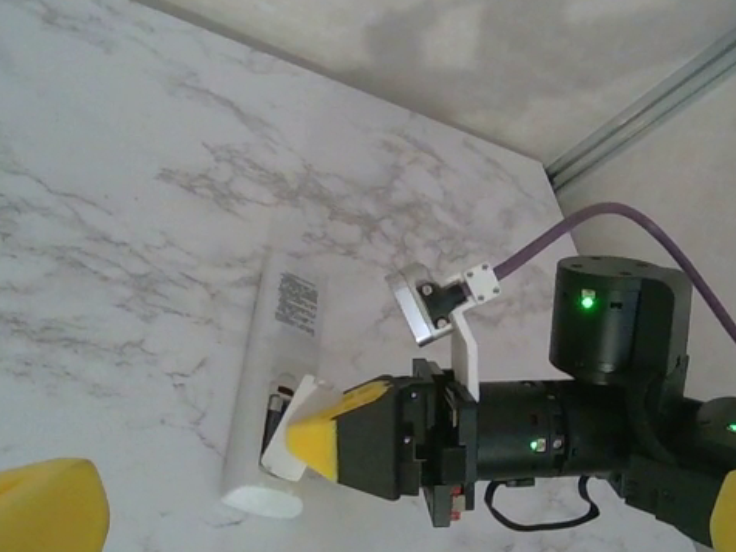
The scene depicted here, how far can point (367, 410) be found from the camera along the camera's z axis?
1.027 feet

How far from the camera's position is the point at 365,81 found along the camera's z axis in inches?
25.86

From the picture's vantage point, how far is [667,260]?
2.492ft

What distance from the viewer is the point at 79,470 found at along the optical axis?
0.091 meters

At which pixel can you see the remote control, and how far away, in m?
[280,345], 0.398 m

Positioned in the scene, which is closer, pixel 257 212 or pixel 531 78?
pixel 257 212

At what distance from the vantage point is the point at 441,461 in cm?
29.8

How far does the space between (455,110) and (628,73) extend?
224 millimetres

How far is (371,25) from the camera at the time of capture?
0.593 m

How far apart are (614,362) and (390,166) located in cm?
35.7

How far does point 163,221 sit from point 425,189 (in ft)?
0.980

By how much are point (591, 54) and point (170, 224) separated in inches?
20.73

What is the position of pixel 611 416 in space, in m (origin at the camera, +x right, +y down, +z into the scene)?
(0.133, 0.077, 0.320)

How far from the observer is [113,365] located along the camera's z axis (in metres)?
0.347

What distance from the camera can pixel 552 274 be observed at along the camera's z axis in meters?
0.719

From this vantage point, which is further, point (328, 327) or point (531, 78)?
point (531, 78)

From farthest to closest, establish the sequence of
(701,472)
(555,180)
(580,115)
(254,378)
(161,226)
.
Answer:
(555,180) → (580,115) → (161,226) → (254,378) → (701,472)

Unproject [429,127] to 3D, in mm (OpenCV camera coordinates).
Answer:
(70, -169, 698)
